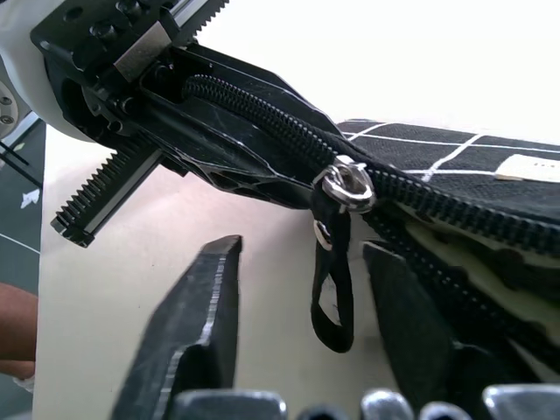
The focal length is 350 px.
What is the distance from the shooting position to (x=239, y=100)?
0.088m

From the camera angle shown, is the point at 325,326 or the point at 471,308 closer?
the point at 471,308

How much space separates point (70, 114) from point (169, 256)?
85mm

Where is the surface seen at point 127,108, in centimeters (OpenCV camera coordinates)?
(-4.3, -3.0, 9.9)

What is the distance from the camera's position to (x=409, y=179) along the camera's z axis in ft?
0.223

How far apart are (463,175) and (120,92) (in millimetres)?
94

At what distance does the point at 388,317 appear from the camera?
82 millimetres

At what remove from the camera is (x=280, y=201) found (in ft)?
0.302

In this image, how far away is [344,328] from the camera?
0.099 meters

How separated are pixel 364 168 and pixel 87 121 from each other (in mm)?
87

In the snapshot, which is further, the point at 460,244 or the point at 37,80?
the point at 37,80

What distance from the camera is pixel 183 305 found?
2.48 inches

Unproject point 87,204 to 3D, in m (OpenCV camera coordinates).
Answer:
(-0.056, -0.002, 0.103)

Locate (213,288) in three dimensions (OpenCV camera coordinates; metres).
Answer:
(-0.012, 0.015, 0.066)

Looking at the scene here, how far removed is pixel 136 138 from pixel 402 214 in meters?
0.082

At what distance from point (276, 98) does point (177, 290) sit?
0.166ft

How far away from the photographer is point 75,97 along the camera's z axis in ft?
0.334

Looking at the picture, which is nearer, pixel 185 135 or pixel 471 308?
pixel 471 308

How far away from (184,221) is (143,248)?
0.084ft

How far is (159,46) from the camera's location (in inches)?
3.93

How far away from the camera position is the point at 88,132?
4.31 inches
